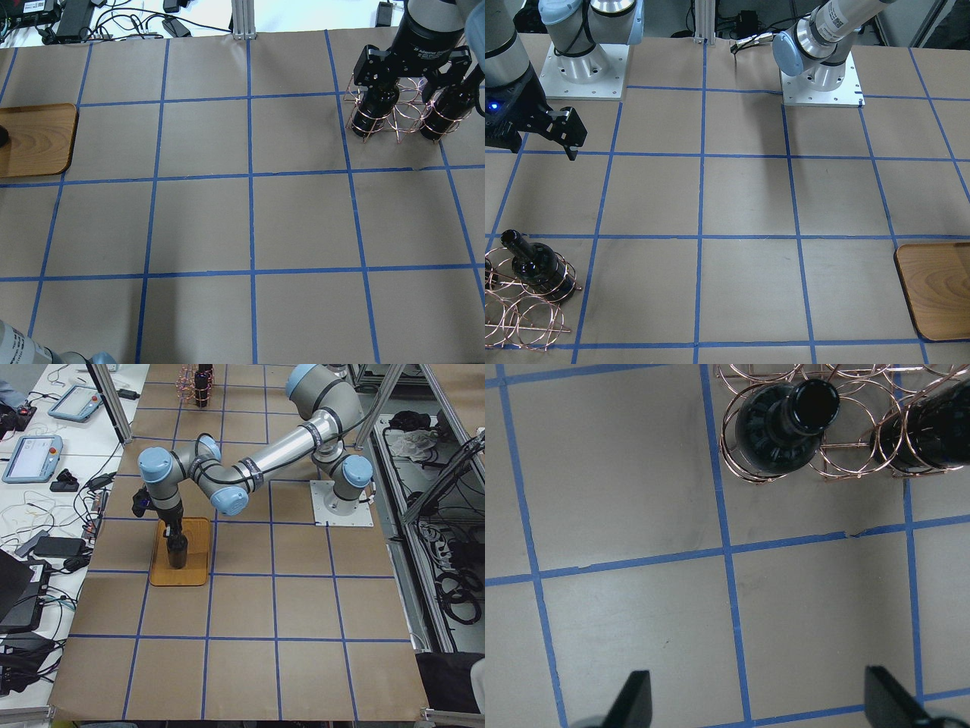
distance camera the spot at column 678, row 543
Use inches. 17.5 inches.
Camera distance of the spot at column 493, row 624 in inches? 17.6 inches.
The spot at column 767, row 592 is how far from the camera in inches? 18.0 inches.
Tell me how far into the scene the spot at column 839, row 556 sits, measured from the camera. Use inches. 17.9 inches.
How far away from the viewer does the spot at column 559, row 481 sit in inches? 17.0 inches.
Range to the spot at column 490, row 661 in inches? 17.9 inches.
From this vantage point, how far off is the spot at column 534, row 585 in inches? 17.5 inches.
